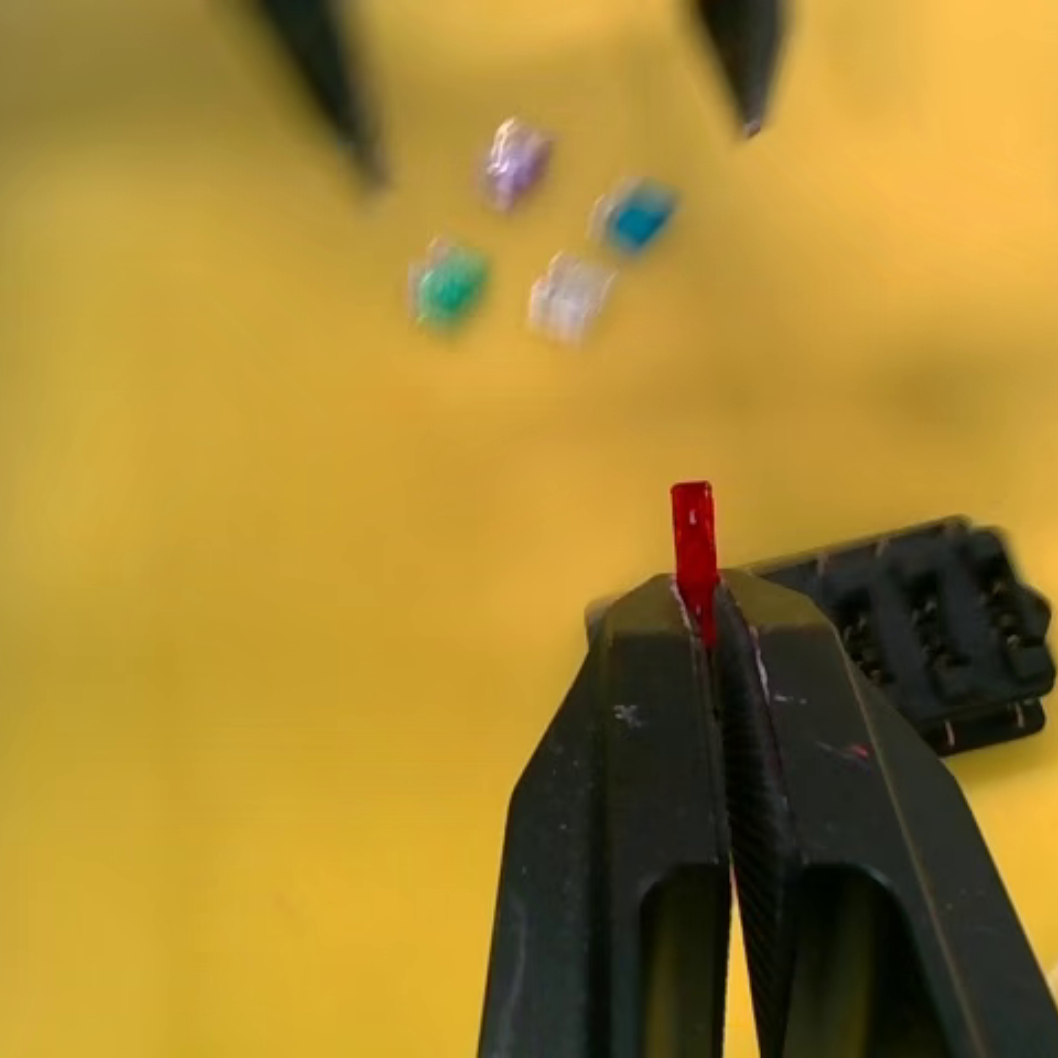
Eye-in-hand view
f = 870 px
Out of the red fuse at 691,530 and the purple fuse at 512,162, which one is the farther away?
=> The purple fuse.
